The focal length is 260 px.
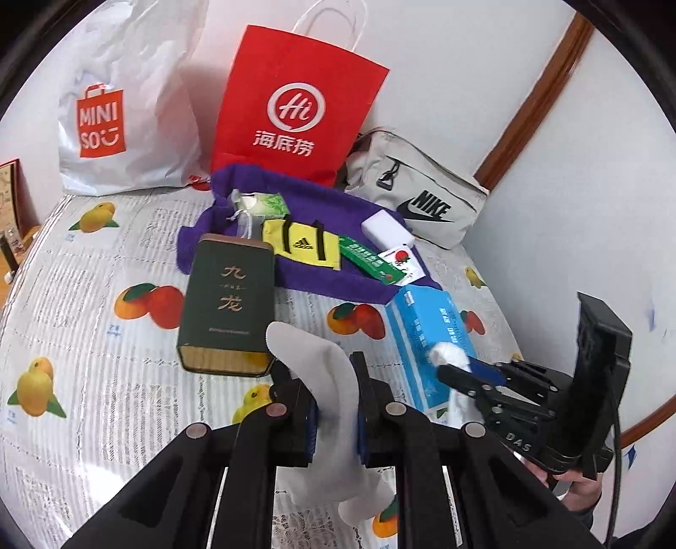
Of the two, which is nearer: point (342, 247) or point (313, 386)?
point (313, 386)

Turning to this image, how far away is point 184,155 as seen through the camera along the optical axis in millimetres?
303

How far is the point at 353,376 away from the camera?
0.300ft

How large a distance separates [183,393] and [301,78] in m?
0.416

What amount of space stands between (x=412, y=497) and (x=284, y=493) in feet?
0.620

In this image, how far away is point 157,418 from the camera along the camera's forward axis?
16.5 centimetres

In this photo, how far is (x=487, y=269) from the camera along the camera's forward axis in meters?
0.699

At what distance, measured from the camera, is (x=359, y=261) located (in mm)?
361

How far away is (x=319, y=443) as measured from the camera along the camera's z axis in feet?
0.270

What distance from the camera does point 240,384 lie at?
8.69 inches

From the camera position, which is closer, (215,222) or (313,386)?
(313,386)

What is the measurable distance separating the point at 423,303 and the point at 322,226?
0.173 meters

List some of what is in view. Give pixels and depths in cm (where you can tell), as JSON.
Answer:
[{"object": "bed", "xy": [85, 296]}, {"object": "pale glove", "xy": [325, 380], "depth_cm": 9.0}, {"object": "dark box", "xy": [228, 308], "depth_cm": 19.3}]

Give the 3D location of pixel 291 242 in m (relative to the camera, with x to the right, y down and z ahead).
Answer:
(-0.055, -0.066, 0.329)

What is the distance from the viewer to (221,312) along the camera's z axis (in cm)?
18.9

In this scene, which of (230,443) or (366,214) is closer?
(230,443)

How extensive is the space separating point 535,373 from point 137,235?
472mm

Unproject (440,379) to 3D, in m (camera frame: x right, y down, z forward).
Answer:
(0.091, 0.073, 0.198)
